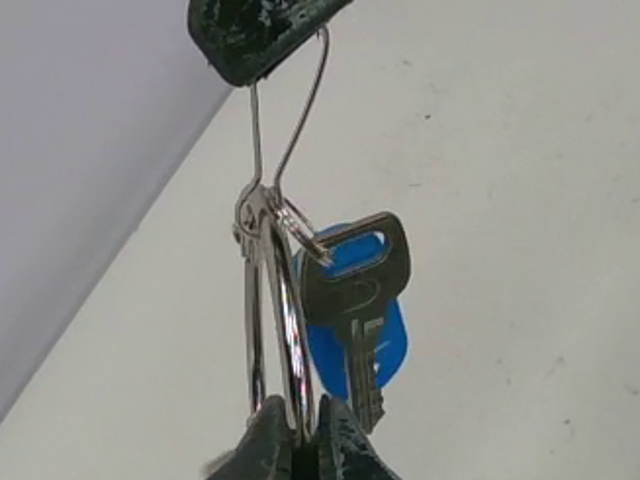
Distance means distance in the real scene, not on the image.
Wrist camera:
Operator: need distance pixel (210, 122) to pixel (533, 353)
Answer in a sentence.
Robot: Pixel (533, 353) lies at a distance from pixel (210, 122) of about 468mm.
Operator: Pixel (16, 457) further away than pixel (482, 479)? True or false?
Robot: true
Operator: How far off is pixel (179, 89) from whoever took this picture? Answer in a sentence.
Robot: The depth at pixel (179, 89) is 828mm.
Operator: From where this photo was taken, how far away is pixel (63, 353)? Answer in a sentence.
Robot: The range from the camera to pixel (63, 353) is 726mm.
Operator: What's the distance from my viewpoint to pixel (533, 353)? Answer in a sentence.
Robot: The z-distance from the camera to pixel (533, 353) is 493mm.
